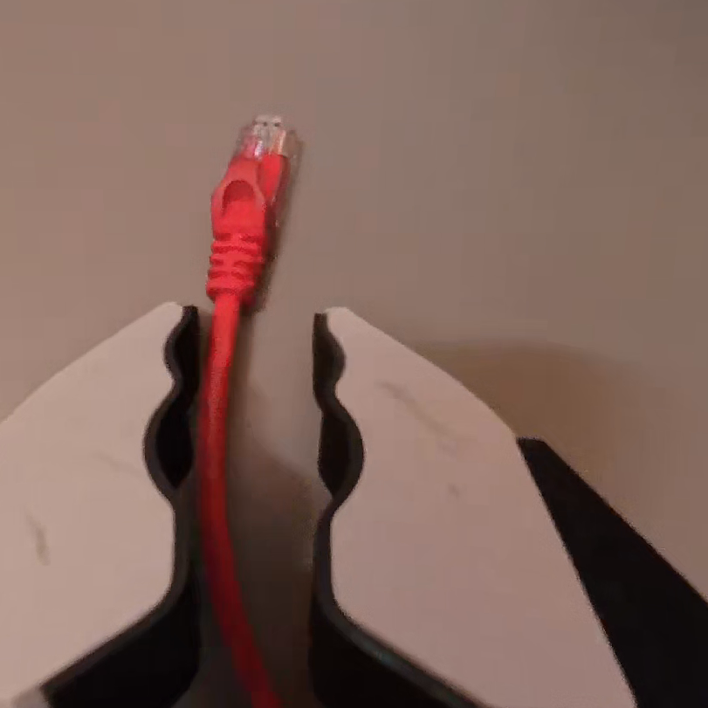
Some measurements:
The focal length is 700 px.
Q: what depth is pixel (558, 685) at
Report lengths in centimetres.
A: about 7 cm
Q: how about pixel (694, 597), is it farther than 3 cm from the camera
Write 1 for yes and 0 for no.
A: 1
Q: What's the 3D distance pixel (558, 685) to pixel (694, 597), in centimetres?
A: about 2 cm
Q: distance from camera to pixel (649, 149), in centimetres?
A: about 17 cm
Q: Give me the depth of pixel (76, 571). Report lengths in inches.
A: about 3 in
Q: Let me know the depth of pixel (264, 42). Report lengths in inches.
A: about 6 in
